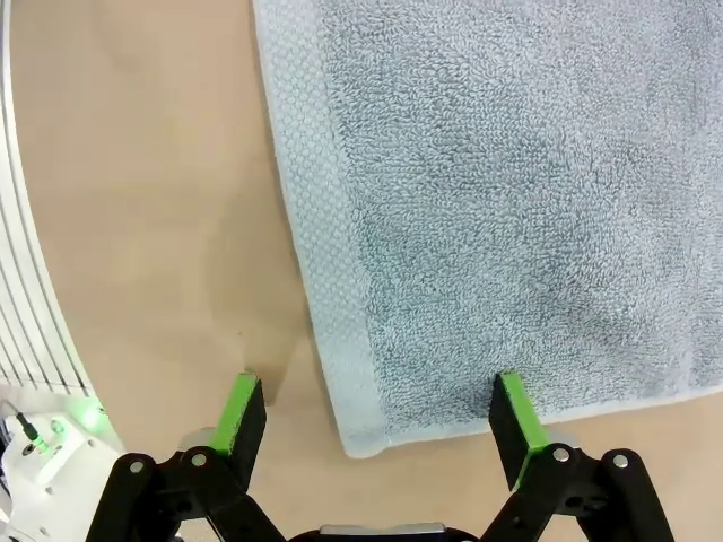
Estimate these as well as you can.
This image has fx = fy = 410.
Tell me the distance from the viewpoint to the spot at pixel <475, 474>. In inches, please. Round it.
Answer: around 6 inches
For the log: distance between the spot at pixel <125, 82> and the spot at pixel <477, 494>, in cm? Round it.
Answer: around 22 centimetres
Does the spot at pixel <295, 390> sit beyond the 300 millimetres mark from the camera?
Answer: no
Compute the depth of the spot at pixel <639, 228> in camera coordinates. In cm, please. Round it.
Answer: around 12 centimetres
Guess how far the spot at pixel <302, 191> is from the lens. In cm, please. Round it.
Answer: around 12 centimetres
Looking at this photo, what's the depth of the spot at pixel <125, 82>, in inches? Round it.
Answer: around 4 inches
